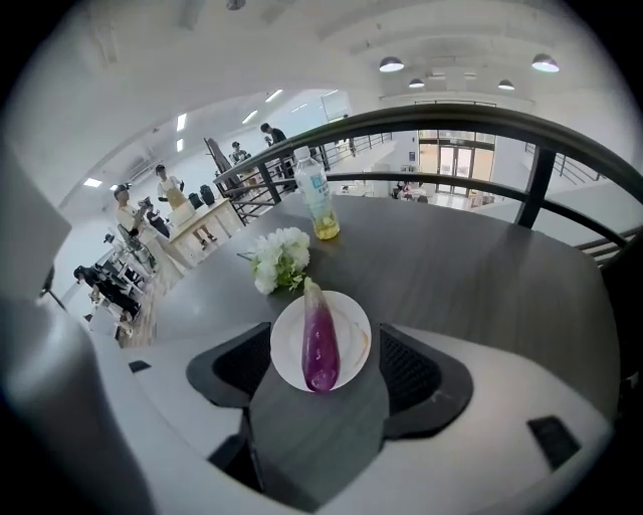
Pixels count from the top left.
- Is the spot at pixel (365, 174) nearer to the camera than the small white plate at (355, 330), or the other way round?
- The small white plate at (355, 330) is closer to the camera.
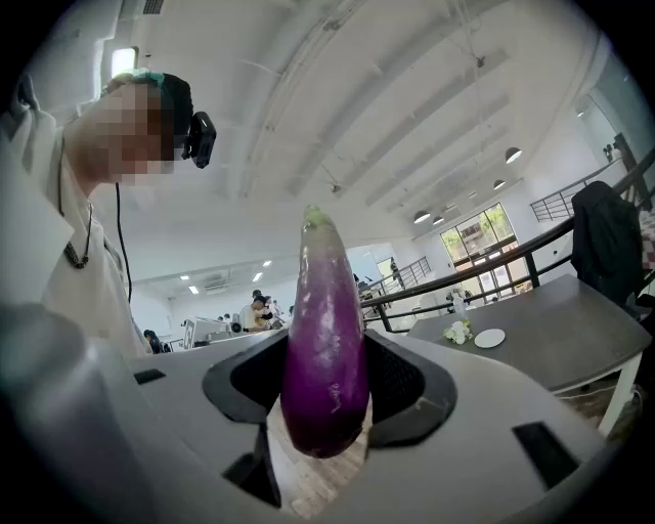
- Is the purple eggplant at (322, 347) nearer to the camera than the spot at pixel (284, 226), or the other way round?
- The purple eggplant at (322, 347) is closer to the camera.
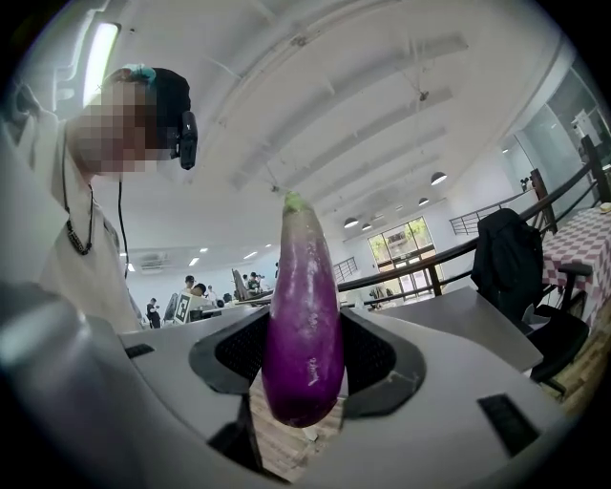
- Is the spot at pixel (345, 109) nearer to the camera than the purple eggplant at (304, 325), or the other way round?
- The purple eggplant at (304, 325) is closer to the camera.
